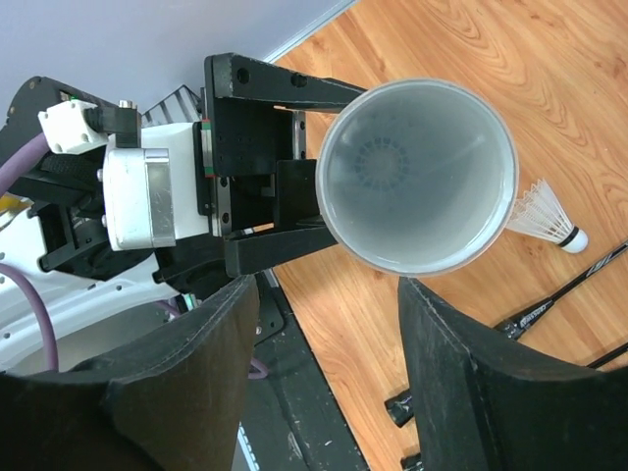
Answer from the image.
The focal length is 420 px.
Any idea how far the spot at (x=278, y=30) is from the spot at (x=152, y=175), in centimetres? Reply in plain English.
They're about 54.6 centimetres apart.
The spot at (x=402, y=378) and the spot at (x=487, y=169): which one is nearer to the camera? Reply in plain English.
Should be the spot at (x=487, y=169).
How far is the spot at (x=402, y=378) from the spot at (x=121, y=202), in centimetres? Reply in plain English.
Close to 37.9 centimetres.
How far from the spot at (x=487, y=169) is the spot at (x=171, y=330), in centimetres? Reply in plain English.
Estimated: 11.2 centimetres.
Say the depth of the spot at (x=152, y=175). Answer in centimetres. Reply in plain English.
It's roughly 17.7 centimetres from the lens.
